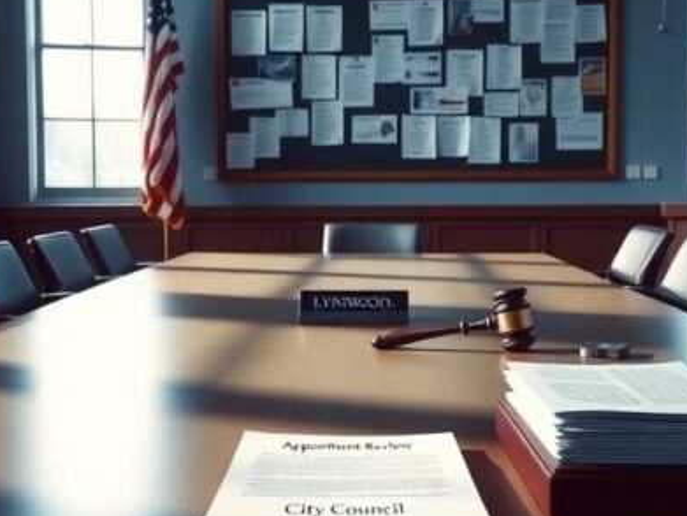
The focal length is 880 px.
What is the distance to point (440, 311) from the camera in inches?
83.1

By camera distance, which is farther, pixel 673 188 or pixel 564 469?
pixel 673 188

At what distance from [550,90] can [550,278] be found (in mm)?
2933

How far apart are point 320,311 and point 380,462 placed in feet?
3.63

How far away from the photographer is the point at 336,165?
5548mm

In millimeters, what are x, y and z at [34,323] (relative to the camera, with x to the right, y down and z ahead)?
(-670, 141, 1923)

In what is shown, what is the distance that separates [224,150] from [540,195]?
200cm

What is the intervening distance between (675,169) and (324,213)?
218 cm

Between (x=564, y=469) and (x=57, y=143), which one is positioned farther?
(x=57, y=143)

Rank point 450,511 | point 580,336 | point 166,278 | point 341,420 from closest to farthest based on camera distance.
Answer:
point 450,511, point 341,420, point 580,336, point 166,278

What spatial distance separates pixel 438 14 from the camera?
5412 millimetres

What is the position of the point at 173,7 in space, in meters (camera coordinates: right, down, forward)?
(-1.06, -1.56, 5.40)

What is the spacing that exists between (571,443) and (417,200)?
4.73 metres

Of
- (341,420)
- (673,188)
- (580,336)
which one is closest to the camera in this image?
(341,420)

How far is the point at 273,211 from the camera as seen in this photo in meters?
5.52

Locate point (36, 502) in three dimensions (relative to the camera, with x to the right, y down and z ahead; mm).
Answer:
(-306, 243, 896)

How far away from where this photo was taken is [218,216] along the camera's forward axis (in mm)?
5523

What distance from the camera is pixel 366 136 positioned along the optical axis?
5.52 metres

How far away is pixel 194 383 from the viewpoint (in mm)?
1389

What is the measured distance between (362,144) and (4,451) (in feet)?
15.1

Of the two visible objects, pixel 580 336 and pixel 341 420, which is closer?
pixel 341 420

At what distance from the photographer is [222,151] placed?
552 centimetres

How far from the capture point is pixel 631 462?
83cm
